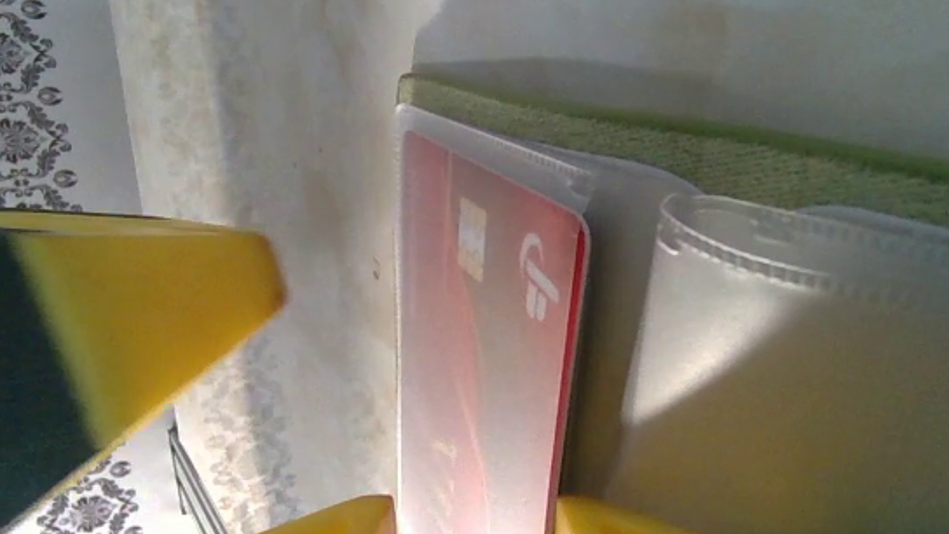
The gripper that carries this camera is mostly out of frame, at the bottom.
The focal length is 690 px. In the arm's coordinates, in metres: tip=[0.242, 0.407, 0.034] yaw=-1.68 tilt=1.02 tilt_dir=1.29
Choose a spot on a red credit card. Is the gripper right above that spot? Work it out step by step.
Red credit card: at (492, 253)
Where the gripper would land: (541, 503)
Gap right in the image ≈ -0.015 m
Gap up in the image ≈ 0.034 m
Image right, in the arm's axes = (cos(yaw), sin(yaw)) = (cos(-1.68), sin(-1.68)) = (-0.109, -0.994)
Image up, in the arm's axes = (-sin(yaw), cos(yaw)) = (0.994, -0.109)
Move = gap right × image right + gap up × image up = -0.015 × (-0.109, -0.994) + 0.034 × (0.994, -0.109) = (0.035, 0.011) m
Target = tip + move = (0.242, 0.407) + (0.035, 0.011) = (0.277, 0.418) m
Length of the move = √(0.035² + 0.011²) = 0.037 m
Lined up (within 0.02 m)? 0.037 ≥ 0.02, so no
